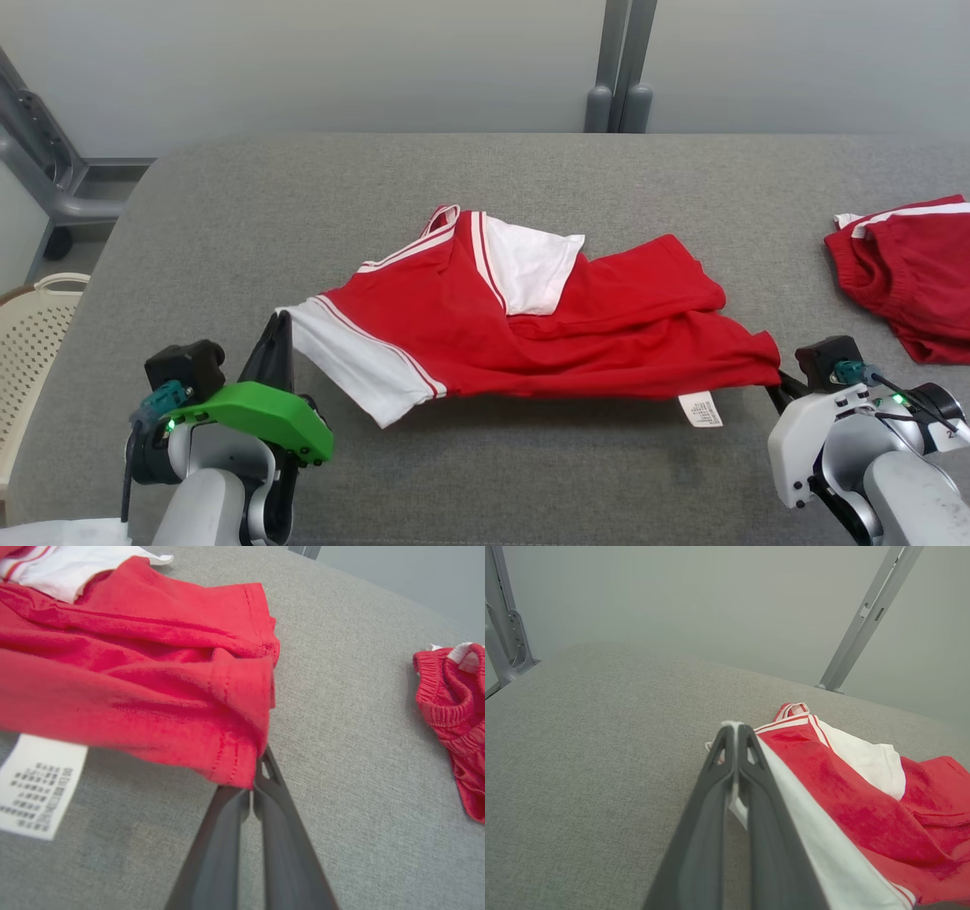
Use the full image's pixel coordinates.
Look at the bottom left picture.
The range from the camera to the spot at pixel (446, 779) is 20 centimeters.
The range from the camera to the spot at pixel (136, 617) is 17 centimeters.
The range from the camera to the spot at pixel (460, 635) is 31 centimeters.
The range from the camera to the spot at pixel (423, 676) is 22 centimeters.
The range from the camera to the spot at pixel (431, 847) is 17 centimeters.
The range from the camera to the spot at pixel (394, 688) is 23 centimeters.
